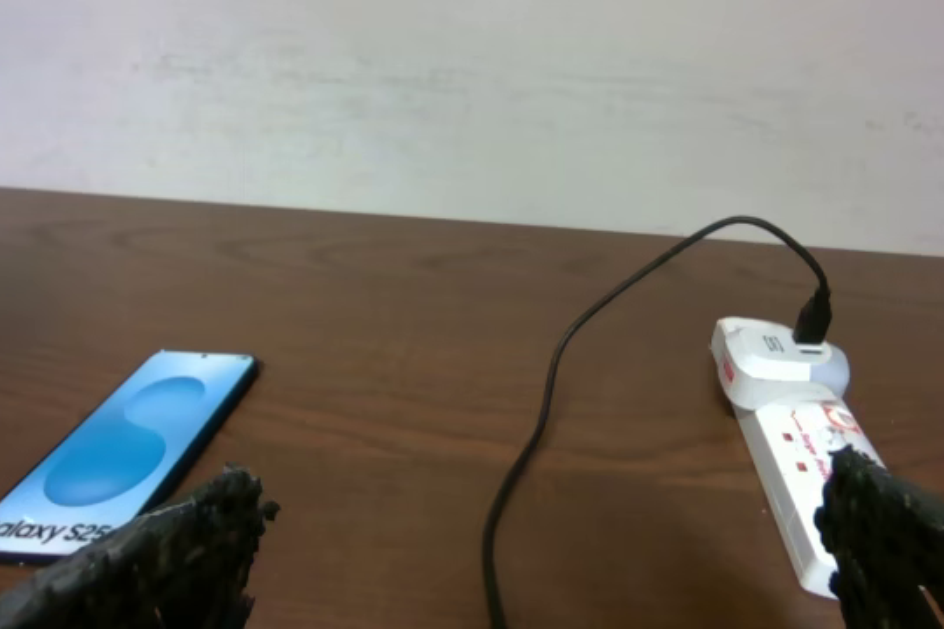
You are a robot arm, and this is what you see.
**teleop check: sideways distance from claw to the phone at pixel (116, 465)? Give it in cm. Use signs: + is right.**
-21.8

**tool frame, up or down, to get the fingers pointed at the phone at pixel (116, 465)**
down

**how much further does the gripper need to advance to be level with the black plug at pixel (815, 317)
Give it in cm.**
22.5

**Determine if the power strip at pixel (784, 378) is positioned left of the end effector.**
No

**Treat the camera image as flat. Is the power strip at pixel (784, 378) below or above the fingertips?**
Above

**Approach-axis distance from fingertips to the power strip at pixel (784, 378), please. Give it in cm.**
20.6

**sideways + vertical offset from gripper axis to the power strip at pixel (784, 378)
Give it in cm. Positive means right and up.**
14.6, -9.6

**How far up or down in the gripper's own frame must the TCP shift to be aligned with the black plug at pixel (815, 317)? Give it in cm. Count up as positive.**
-6.7

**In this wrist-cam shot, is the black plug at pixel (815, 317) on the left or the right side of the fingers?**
right

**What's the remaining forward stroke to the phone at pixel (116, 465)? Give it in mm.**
164

